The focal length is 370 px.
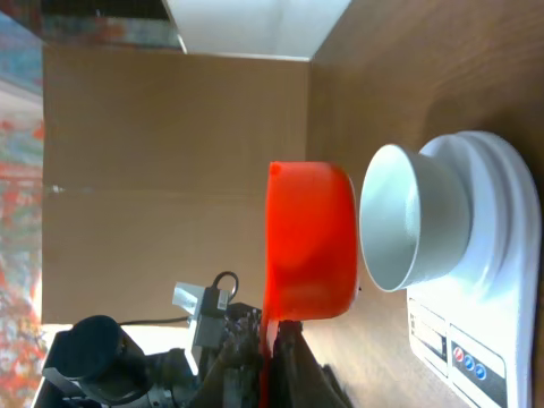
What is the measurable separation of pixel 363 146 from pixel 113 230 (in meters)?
0.785

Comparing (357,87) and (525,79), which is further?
(357,87)

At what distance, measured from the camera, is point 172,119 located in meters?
1.064

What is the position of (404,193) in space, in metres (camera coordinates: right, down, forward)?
(0.125, -0.010, 0.347)

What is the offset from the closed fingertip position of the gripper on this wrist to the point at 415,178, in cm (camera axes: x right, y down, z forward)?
(9.9, -5.2, 15.8)

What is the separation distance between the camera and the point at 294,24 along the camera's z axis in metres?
0.840

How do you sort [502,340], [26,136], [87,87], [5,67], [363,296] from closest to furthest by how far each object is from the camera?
[502,340], [363,296], [87,87], [5,67], [26,136]

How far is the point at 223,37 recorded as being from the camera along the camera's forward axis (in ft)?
3.075

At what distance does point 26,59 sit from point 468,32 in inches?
99.70

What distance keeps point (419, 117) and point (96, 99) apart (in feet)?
3.047

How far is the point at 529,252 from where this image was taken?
0.780ft

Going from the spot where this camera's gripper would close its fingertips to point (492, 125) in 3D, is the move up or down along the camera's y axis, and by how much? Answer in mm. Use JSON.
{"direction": "up", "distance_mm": 100}

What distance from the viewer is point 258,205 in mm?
1122

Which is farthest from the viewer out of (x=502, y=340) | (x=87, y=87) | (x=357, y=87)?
(x=87, y=87)

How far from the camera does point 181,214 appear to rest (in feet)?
3.586

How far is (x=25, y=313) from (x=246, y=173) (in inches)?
81.35

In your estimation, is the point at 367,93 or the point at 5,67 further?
the point at 5,67

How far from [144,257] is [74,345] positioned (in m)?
0.797

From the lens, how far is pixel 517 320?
0.241 metres

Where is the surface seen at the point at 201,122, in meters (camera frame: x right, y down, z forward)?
(-0.207, -0.237, 1.075)

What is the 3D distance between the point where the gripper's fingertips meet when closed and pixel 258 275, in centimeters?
106.6

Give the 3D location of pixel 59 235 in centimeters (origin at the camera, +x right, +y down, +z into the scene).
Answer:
(-61.1, 9.0, 105.3)

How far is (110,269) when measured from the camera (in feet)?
3.530

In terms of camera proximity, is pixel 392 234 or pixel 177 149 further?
pixel 177 149

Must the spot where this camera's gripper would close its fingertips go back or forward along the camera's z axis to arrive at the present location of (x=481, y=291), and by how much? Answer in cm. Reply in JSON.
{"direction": "forward", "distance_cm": 16.7}

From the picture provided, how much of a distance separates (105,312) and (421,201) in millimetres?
1070

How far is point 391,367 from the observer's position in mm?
476
